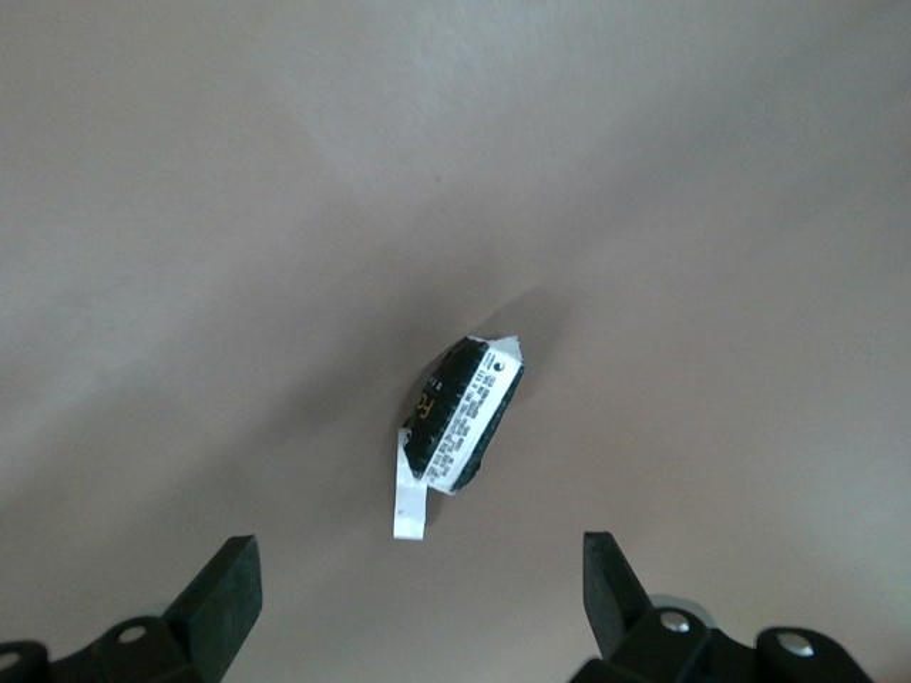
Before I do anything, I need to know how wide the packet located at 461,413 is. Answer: 47 mm
